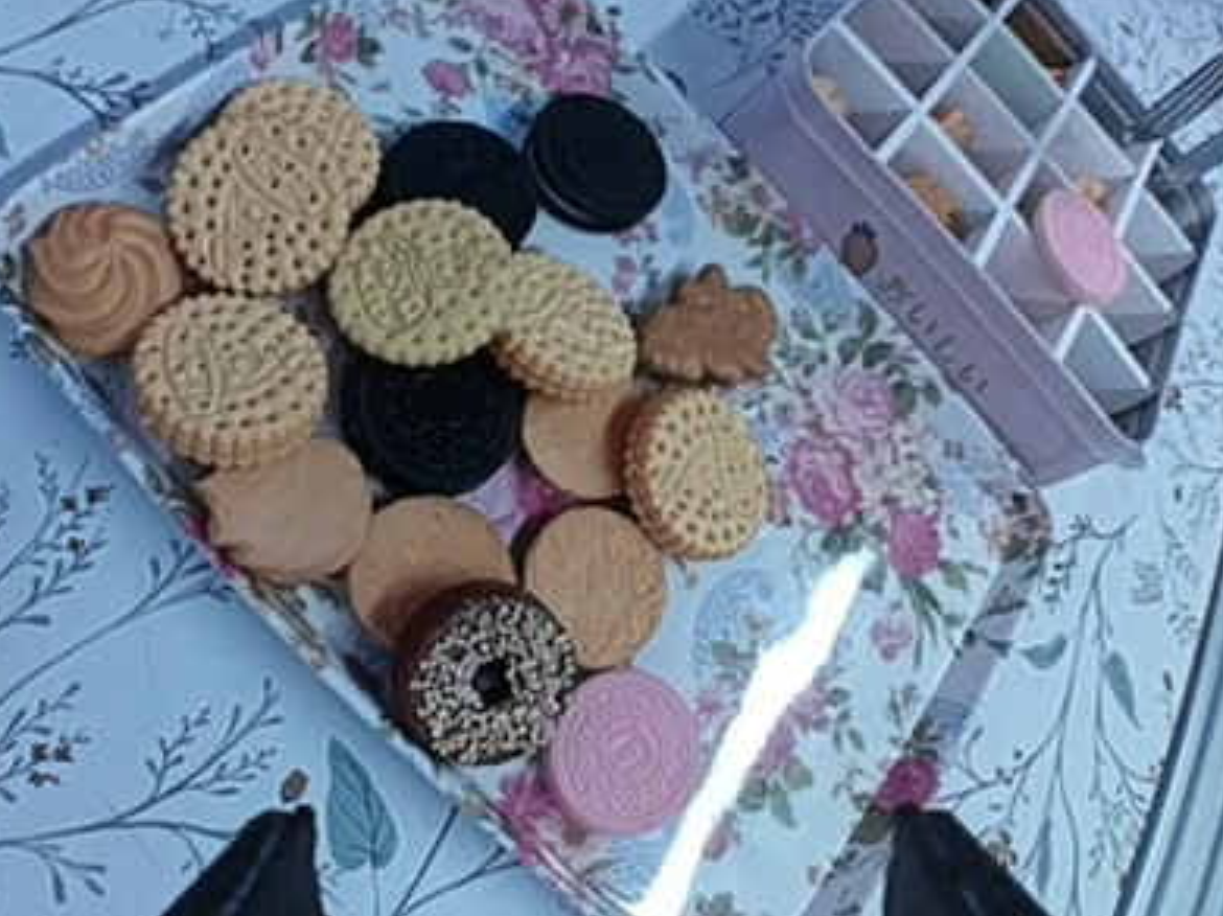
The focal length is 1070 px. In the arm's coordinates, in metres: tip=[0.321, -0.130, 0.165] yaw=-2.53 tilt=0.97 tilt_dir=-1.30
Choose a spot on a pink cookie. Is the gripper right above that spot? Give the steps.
Pink cookie: pixel (622, 763)
Spot straight below the gripper: (298, 814)
Offset right in the picture ≈ 0.081 m
Offset up in the picture ≈ 0.016 m
Picture right, in the arm's axes = (cos(yaw), sin(yaw)) = (cos(-2.53), sin(-2.53)) = (-0.819, -0.574)
Picture up, in the arm's axes = (-sin(yaw), cos(yaw)) = (0.574, -0.819)
Move = offset right * picture right + offset up * picture up = 0.081 * (-0.819, -0.574) + 0.016 * (0.574, -0.819) = (-0.057, -0.060) m
Goal = tip + move = (0.321, -0.130) + (-0.057, -0.060) = (0.264, -0.190) m
Distance to move = sqrt((-0.057)^2 + (-0.060)^2) = 0.083 m
Lined up (within 0.02 m)? 0.083 >= 0.02, so no
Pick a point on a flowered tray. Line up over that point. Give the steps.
Flowered tray: pixel (810, 650)
Spot straight below the gripper: (298, 814)
Offset right in the picture ≈ 0.147 m
Offset up in the picture ≈ 0.050 m
Picture right, in the arm's axes = (cos(yaw), sin(yaw)) = (cos(-2.53), sin(-2.53)) = (-0.819, -0.574)
Picture up, in the arm's axes = (-sin(yaw), cos(yaw)) = (0.574, -0.819)
Move = offset right * picture right + offset up * picture up = 0.147 * (-0.819, -0.574) + 0.050 * (0.574, -0.819) = (-0.092, -0.125) m
Goal = tip + move = (0.321, -0.130) + (-0.092, -0.125) = (0.229, -0.255) m
Distance to move = sqrt((-0.092)^2 + (-0.125)^2) = 0.155 m
Lined up before the move (within 0.02 m)? 0.155 >= 0.02, so no
